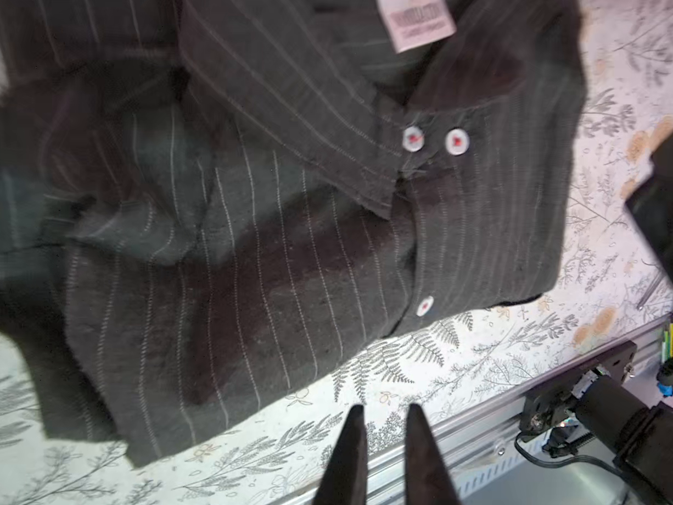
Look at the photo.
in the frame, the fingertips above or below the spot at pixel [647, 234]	Below.
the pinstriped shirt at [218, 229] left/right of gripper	Left.
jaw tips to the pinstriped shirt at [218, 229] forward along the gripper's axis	7.3 centimeters.
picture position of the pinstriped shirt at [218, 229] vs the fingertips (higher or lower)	Higher.
